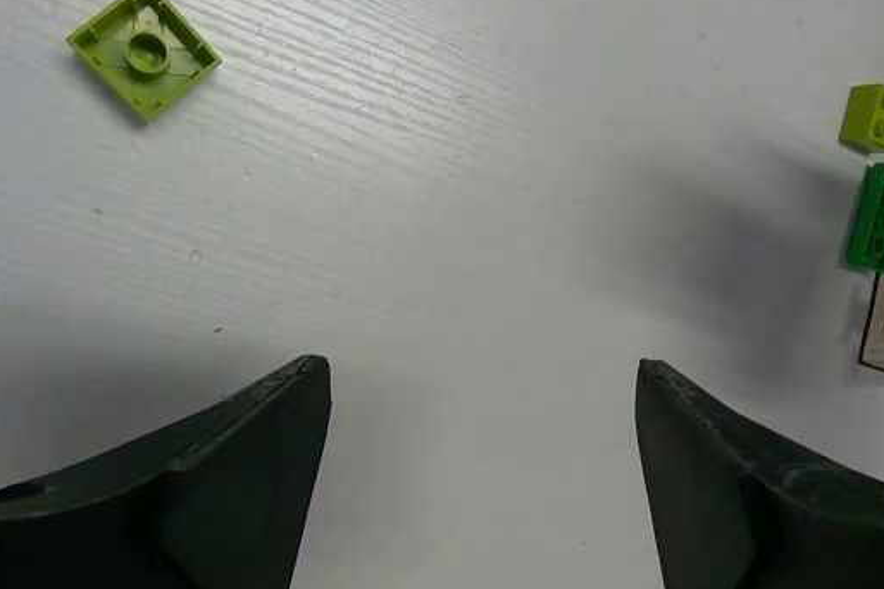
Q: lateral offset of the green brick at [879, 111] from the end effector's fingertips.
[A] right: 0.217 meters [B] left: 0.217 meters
A
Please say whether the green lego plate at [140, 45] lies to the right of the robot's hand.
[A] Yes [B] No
B
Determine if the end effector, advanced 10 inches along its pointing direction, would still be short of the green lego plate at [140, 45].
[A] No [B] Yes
A
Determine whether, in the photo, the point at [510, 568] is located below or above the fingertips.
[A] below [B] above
A
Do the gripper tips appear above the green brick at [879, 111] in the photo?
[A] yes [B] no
B
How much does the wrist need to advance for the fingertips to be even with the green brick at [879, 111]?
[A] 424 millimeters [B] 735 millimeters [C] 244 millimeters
C
